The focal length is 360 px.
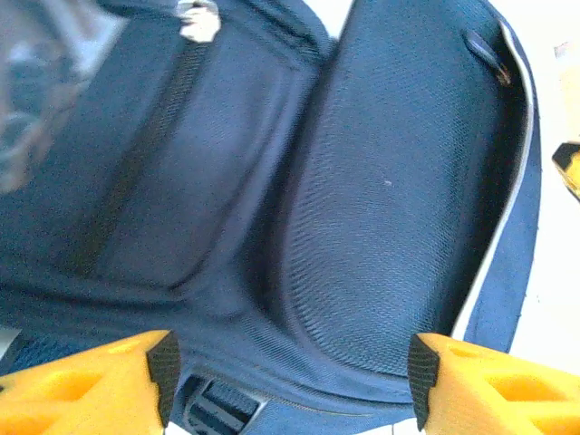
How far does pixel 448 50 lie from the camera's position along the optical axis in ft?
0.727

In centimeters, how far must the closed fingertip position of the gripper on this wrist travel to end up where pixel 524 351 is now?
48.5

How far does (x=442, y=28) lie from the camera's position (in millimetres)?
220

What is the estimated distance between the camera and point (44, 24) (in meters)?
0.136

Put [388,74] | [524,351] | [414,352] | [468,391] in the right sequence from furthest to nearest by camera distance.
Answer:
1. [524,351]
2. [388,74]
3. [414,352]
4. [468,391]

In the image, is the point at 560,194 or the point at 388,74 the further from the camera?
the point at 560,194

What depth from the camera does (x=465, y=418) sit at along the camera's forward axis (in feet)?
0.217

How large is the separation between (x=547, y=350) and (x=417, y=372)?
530mm

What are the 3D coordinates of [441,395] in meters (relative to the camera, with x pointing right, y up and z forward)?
(0.033, -0.038, 0.076)

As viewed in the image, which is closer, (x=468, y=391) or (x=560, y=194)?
(x=468, y=391)

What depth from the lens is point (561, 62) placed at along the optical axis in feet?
2.474

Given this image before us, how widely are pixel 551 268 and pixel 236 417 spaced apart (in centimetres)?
55.7

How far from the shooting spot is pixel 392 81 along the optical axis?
19.6 cm

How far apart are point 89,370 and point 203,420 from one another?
0.117 metres

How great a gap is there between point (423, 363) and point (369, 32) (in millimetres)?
168

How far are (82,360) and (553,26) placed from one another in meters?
0.944

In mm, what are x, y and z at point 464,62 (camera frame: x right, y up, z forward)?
(113, 101, 228)

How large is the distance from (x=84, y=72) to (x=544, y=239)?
622 mm

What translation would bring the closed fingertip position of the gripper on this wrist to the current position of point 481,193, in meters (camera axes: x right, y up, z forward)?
(0.118, 0.050, 0.127)

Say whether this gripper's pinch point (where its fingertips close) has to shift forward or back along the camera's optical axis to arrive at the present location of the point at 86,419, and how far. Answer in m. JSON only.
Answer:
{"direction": "back", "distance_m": 0.038}

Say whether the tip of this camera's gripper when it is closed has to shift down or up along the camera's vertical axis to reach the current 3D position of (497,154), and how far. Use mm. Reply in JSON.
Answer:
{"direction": "up", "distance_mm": 75}

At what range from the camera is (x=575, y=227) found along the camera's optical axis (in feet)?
2.015

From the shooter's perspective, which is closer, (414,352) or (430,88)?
(414,352)

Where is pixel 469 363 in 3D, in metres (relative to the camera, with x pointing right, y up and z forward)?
(0.037, -0.029, 0.073)

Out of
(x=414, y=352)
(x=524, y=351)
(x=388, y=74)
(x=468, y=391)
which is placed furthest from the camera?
(x=524, y=351)

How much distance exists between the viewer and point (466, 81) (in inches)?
8.99

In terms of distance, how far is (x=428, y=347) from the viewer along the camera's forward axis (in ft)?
0.270
